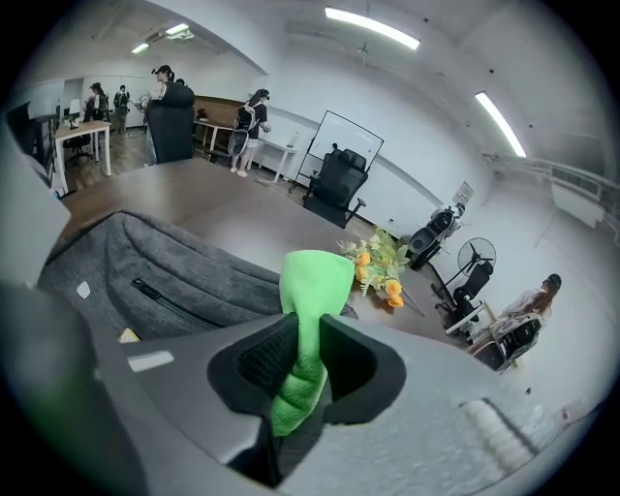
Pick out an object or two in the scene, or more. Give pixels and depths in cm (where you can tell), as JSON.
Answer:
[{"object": "cloth", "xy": [315, 282], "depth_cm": 11.2}, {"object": "backpack", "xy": [166, 272]}]

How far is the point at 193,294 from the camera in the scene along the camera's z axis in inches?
5.24

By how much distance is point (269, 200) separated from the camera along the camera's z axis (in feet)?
1.630

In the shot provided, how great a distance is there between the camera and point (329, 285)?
0.113 meters

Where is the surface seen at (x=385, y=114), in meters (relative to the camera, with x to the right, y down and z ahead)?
(1.439, -2.434, 2.080)

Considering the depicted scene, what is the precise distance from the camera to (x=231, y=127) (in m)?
2.547

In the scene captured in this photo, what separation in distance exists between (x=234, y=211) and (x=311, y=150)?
2.723 m

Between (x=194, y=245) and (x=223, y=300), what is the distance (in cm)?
9.2

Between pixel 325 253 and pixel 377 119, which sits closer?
pixel 325 253

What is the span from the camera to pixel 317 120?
2.451 metres

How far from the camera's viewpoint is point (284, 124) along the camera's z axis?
8.625ft

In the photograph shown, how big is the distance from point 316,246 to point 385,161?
310.6 cm

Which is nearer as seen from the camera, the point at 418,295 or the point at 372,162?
the point at 418,295

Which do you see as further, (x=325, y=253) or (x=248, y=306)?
(x=248, y=306)

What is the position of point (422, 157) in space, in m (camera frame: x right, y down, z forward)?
(2.283, -1.711, 2.271)

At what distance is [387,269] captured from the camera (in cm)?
36.5

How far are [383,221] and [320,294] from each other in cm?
358.6

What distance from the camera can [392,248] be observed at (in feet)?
1.275
